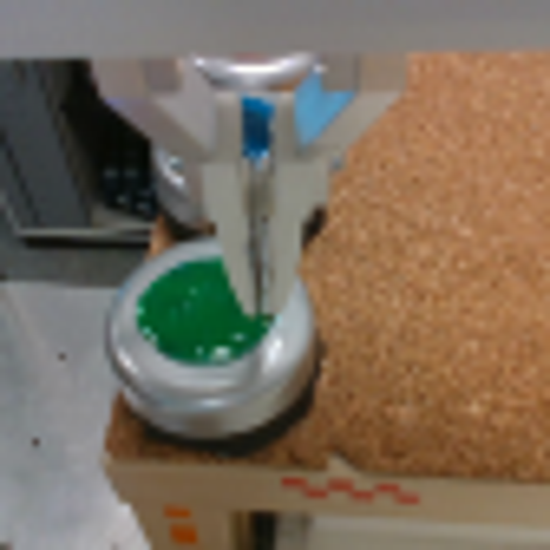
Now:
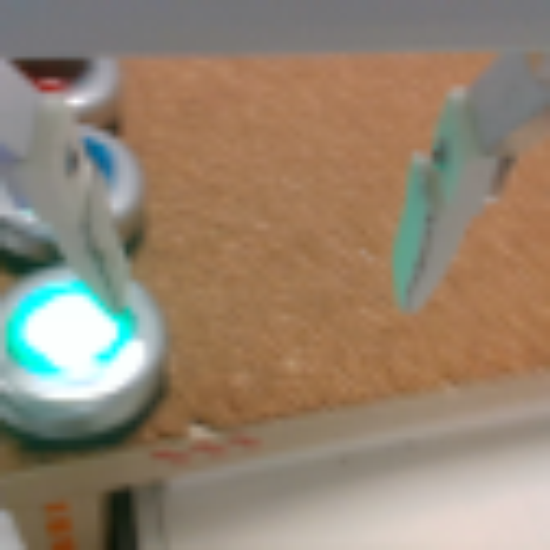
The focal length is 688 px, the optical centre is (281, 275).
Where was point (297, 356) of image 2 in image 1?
[485, 401]
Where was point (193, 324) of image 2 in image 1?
[359, 334]
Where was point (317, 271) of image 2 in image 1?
[529, 297]
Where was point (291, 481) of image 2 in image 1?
out of view
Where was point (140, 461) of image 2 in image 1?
[269, 484]
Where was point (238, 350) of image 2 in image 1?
[409, 376]
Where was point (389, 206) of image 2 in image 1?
out of view
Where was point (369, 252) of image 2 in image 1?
out of view
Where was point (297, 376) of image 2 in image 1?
[479, 424]
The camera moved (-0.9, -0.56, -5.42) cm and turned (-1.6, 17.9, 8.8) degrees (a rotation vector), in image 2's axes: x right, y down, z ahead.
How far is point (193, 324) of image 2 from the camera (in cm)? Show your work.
Same point in image 1: (359, 334)
Lens distortion: small
Without the rotation = (359, 334) rotated by (1.6, -17.9, -8.8) degrees = (150, 319)
Parallax in x = 150 - 193 = -43 px
Pixels from centre = 150 - 281 = -131 px
Depth = (focal length * move right - pixels from centre * move ahead) / parallax = (688 * (-0.9) - (-131) * (-5.42)) / (-43) = (-619.2 - 710.02) / (-43) = -1329.22 / (-43) = 30.9 cm
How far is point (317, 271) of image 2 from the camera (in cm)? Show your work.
Same point in image 1: (529, 297)
Lens distortion: small
Without the rotation = (529, 297) rotated by (1.6, -17.9, -8.8) degrees = (304, 257)
Parallax in y = 257 - 271 = -14 px
Pixels from centre = 257 - 275 = -18 px
Depth = (focal length * move down - pixels from centre * move ahead) / parallax = (688 * (-0.56) - (-18) * (-5.42)) / (-14) = (-385.28 - 97.56) / (-14) = -482.84 / (-14) = 34.5 cm
